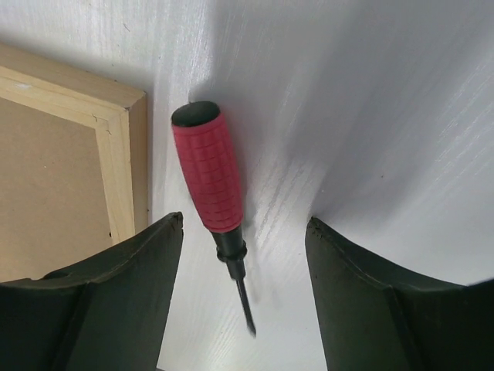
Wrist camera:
Identify whether the red-handled screwdriver at (206,154) is left or right of the gripper in the image. Answer in a sentence. Horizontally, the red-handled screwdriver at (206,154) is offset from the gripper to the left.
Can you tell how far the red-handled screwdriver at (206,154) is from the camera in inches? Answer in a sentence. Looking through the camera, the red-handled screwdriver at (206,154) is about 4.5 inches away.
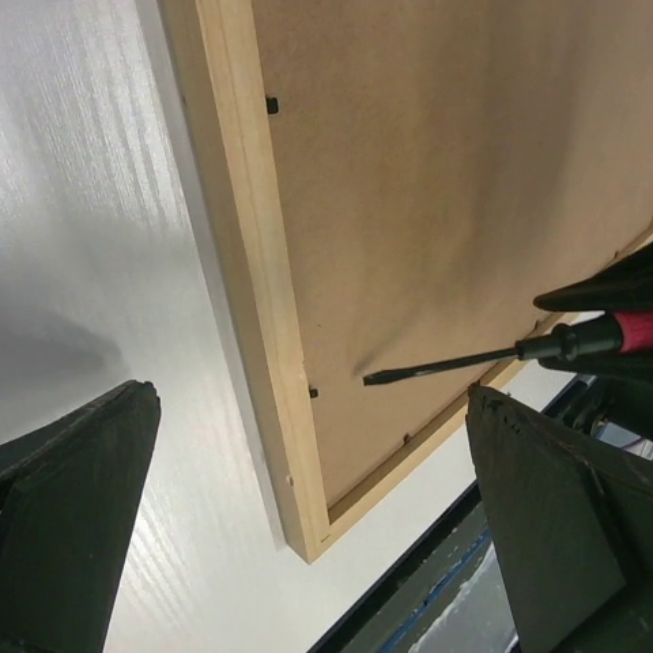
Identify whether the screwdriver at (625,332) is left or right of the gripper in the image. Answer in a sentence. Horizontally, the screwdriver at (625,332) is offset from the gripper to the right.
Can you tell how far the screwdriver at (625,332) is from the camera in inches? Answer in a sentence. Looking through the camera, the screwdriver at (625,332) is about 8.5 inches away.
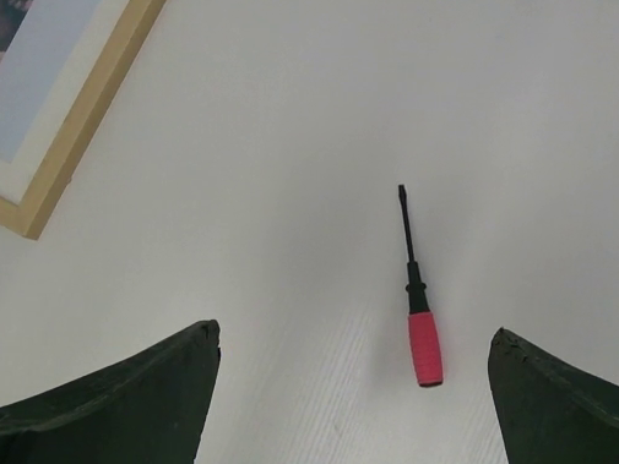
Identify whether the screwdriver at (424,342) is left or right of the gripper in the image. Answer in a sentence. Horizontally, the screwdriver at (424,342) is offset from the gripper to the right.
Can you tell how far the screwdriver at (424,342) is from the camera in inches? Answer in a sentence. Looking through the camera, the screwdriver at (424,342) is about 14.0 inches away.
